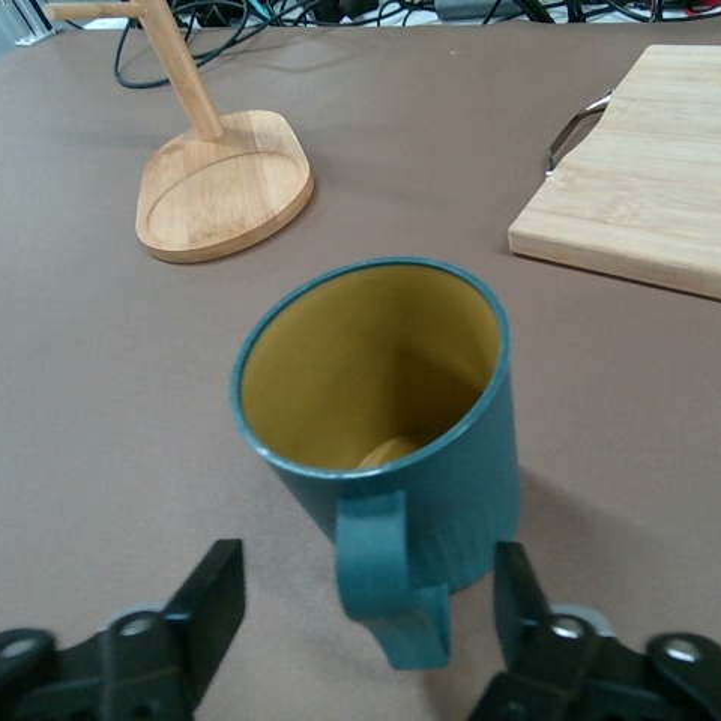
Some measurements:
How far should I advance the hand so its fingertips are level with the teal cup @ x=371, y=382?
The teal cup is 7.0 cm ahead.
wrist camera: gripper needs up or down to point at the teal cup?
Nudge it up.
